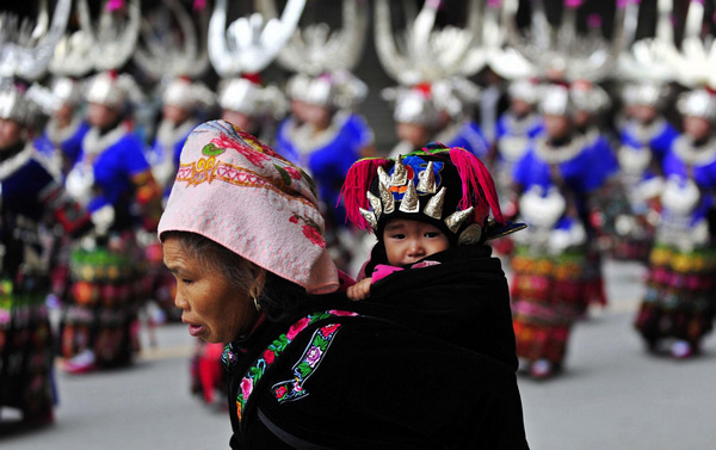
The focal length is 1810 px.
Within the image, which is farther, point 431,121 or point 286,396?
point 431,121

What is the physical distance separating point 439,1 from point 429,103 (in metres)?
5.47

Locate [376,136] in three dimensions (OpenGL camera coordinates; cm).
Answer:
(34, 162, -3309)

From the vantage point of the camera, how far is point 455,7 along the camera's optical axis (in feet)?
73.7

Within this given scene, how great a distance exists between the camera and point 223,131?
335 cm

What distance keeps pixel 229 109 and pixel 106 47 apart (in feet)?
10.4

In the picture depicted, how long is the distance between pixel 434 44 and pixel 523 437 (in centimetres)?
1075

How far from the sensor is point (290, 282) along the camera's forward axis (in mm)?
3311

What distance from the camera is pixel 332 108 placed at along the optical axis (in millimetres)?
12617

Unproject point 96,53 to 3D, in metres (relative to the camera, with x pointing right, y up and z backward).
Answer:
(-2.01, 1.32, -13.90)

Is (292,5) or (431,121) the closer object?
(292,5)

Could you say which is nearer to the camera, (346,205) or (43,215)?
(346,205)

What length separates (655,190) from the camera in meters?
19.5

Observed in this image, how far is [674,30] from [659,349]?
327 cm

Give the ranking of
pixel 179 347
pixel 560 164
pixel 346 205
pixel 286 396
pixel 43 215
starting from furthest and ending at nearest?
1. pixel 179 347
2. pixel 560 164
3. pixel 43 215
4. pixel 346 205
5. pixel 286 396

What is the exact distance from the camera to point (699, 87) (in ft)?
41.0

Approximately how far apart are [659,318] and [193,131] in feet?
30.7

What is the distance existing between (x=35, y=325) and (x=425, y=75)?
5249mm

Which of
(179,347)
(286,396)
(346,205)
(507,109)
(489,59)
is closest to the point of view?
(286,396)

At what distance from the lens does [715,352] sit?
1277cm

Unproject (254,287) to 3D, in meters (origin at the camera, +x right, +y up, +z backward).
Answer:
(-0.19, -0.11, -3.35)

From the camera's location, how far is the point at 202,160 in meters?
3.27

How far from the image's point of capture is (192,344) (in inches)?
544
